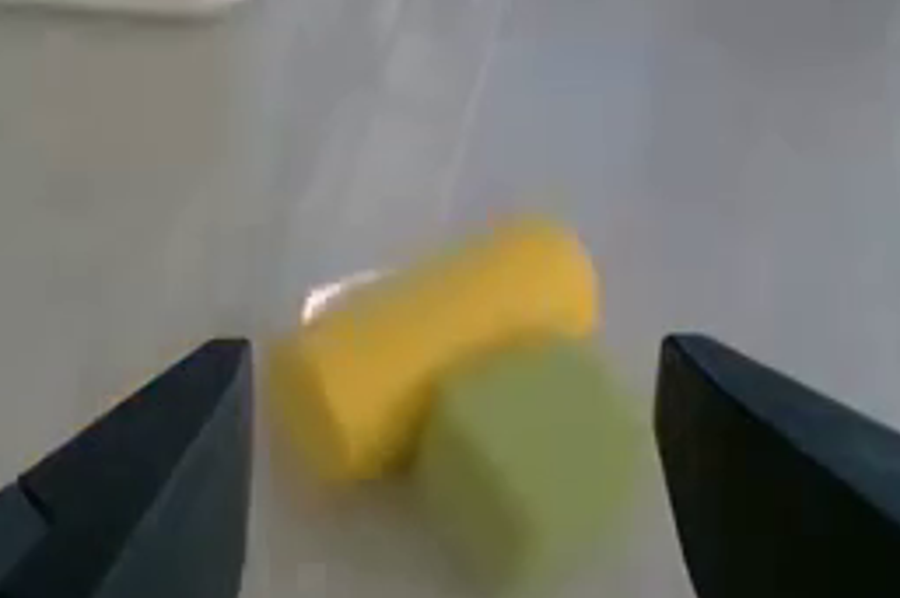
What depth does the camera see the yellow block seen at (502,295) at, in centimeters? Roughly 20.8 centimeters.
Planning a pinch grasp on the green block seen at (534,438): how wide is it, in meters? Roughly 0.041 meters.
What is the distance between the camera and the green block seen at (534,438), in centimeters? Roughly 18.8 centimeters.
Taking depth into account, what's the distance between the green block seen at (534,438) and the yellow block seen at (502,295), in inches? Roughly 1.2 inches.
